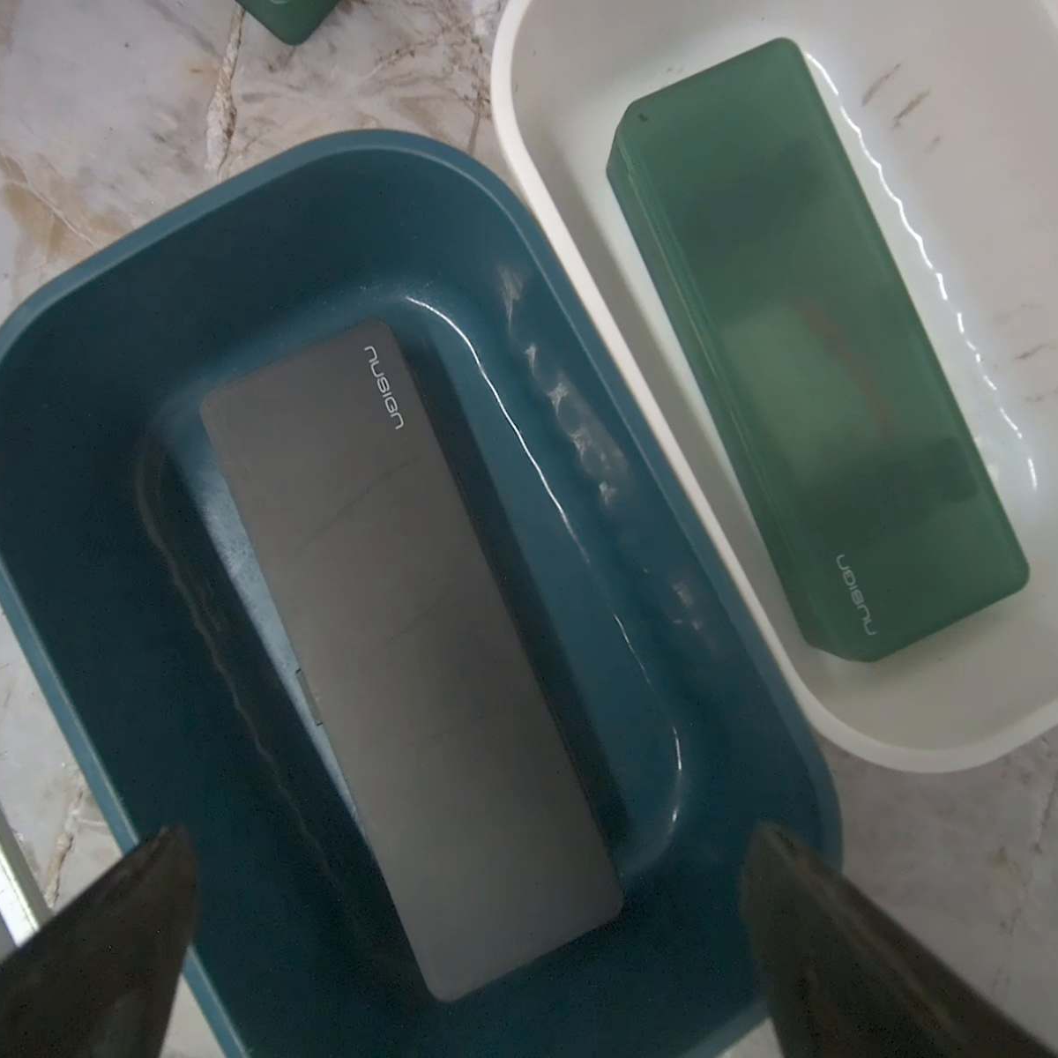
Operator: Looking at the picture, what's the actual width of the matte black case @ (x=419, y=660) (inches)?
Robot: 3 inches
